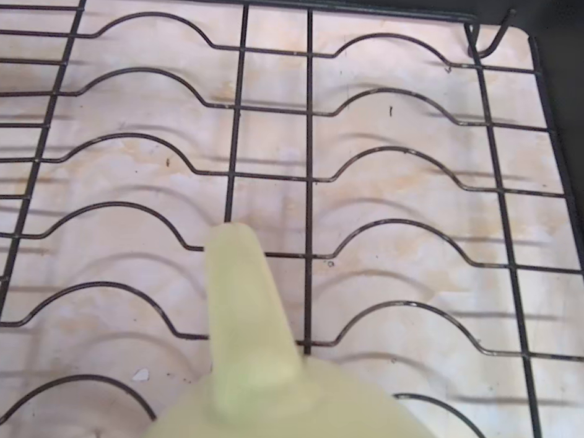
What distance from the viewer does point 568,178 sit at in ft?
0.66

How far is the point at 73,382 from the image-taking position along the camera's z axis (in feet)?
0.56

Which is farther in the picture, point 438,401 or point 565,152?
point 565,152

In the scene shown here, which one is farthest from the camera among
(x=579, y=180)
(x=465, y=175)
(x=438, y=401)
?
(x=465, y=175)

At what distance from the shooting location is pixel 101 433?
16.6 centimetres

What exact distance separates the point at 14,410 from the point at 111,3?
0.20 meters

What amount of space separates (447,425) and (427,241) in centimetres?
7.7

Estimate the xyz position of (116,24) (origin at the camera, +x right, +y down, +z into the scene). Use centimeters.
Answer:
(-9.5, -9.8, 22.9)

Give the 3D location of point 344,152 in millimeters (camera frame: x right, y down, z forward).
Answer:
(26, -31, 214)

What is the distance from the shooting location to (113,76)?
0.22 m

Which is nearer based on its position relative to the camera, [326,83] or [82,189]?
[82,189]

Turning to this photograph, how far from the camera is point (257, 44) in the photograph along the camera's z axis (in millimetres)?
233

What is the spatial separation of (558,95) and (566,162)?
3.4 cm

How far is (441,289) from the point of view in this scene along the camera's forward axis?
194mm

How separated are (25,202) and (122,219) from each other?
45mm

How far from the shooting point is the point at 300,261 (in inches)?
7.47

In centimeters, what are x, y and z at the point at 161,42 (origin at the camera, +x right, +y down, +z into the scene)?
(-7.1, -8.9, 22.9)

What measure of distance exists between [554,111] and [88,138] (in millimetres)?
234

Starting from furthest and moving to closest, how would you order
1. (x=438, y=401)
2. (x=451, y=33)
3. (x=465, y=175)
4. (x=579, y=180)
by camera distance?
1. (x=451, y=33)
2. (x=465, y=175)
3. (x=579, y=180)
4. (x=438, y=401)

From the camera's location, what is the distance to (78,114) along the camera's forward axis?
0.21m

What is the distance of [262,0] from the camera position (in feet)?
0.76

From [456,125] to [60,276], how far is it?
212 millimetres
